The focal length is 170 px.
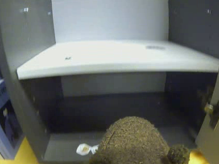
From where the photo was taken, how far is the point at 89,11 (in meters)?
0.447

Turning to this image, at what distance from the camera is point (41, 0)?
342 mm

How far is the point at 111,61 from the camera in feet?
0.783

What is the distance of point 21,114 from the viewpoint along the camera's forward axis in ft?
0.773

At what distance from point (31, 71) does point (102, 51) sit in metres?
0.141

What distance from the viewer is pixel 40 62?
0.252 m

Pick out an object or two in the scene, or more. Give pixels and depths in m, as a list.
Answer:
- shoe cabinet (118, 60): 0.245 m

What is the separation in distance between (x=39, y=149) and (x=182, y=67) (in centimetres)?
29.6

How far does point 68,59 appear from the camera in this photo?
0.258 m

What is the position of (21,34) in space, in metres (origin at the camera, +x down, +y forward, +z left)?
(-0.096, 0.248, 0.142)

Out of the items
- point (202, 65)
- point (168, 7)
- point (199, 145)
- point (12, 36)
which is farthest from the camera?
point (168, 7)

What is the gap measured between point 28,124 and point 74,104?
0.796 feet

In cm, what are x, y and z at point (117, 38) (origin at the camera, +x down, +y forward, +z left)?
(-14.8, 48.6, -2.3)

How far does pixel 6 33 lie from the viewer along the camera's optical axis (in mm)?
196

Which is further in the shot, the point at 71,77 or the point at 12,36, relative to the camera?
the point at 71,77

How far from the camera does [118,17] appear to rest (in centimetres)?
45.9

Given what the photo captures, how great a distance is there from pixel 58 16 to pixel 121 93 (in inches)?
13.47
